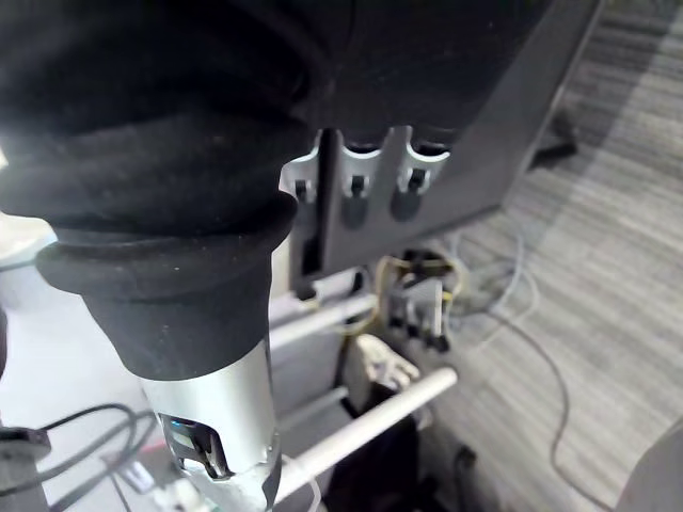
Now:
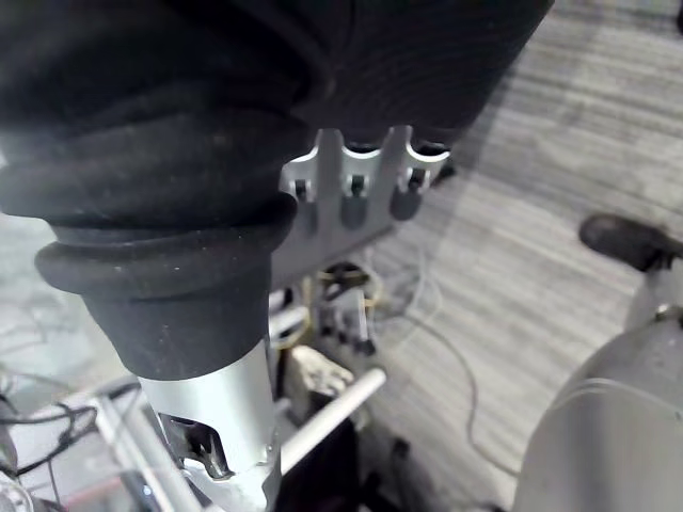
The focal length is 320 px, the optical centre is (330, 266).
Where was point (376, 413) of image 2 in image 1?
[440, 415]
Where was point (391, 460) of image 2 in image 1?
[453, 467]
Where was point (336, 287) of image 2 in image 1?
[412, 276]
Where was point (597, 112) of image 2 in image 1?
out of view
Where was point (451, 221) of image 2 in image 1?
[564, 207]
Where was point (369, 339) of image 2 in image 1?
[443, 335]
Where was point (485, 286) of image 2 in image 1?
[597, 286]
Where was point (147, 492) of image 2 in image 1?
hidden
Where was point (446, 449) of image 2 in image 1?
[521, 466]
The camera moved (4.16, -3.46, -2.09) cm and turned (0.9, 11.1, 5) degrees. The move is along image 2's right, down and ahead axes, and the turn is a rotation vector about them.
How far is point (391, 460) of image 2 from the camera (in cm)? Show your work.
Match in image 1: (453, 467)
Lens distortion: small
Without the rotation = (453, 467) rotated by (-0.9, -11.1, -5) degrees = (403, 454)
Disparity in x = 403 - 391 = 12 px
Pixels from centre = 403 - 330 = 73 px
Depth = (focal length × move right - pixels from centre × move ahead) / disparity = (320 × 4.16 - 73 × (-2.09)) / 12 = (1331.2 - (-152.57)) / 12 = 1483.77 / 12 = 123.6 cm
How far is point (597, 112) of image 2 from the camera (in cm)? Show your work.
Match in image 1: out of view, so can't triangulate
Depth by eye ≈ 48.2 cm
